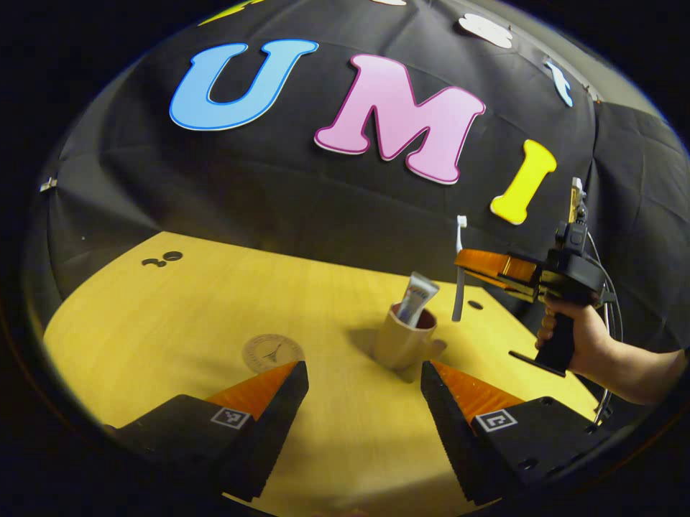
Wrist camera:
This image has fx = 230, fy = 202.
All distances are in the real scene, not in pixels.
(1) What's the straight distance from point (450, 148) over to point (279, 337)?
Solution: 0.573 metres.
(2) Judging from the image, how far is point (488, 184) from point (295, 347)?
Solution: 0.625 metres.
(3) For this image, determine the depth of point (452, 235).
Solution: 0.581 metres.
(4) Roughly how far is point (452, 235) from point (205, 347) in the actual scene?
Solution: 0.625 metres.
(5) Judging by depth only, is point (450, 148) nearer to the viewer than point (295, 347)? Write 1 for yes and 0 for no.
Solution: 0
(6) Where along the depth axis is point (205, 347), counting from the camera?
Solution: 0.250 metres.
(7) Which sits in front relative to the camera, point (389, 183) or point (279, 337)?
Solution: Point (279, 337).
